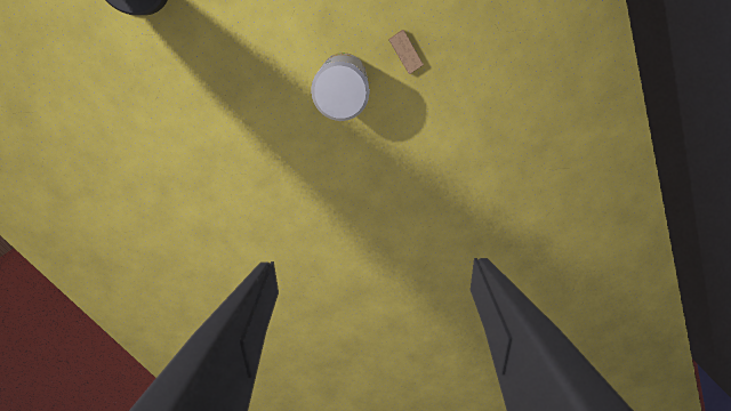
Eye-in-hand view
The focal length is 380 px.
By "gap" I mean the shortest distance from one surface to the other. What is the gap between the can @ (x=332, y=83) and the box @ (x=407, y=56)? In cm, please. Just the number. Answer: 4.6
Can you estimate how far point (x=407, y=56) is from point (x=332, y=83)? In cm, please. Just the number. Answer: 13.9
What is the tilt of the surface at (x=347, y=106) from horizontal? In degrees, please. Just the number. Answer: 0
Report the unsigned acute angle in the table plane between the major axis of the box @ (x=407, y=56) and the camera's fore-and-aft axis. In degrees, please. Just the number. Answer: 32
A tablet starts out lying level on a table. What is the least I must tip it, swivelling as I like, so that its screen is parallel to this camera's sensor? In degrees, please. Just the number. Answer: 26
